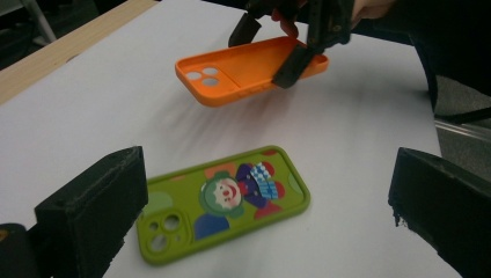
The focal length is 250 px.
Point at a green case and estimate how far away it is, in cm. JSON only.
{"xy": [215, 199], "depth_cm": 22.3}
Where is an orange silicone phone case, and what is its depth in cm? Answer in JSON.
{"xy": [226, 74], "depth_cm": 25.0}
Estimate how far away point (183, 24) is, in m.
0.44
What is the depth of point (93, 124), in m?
0.28
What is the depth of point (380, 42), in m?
0.45
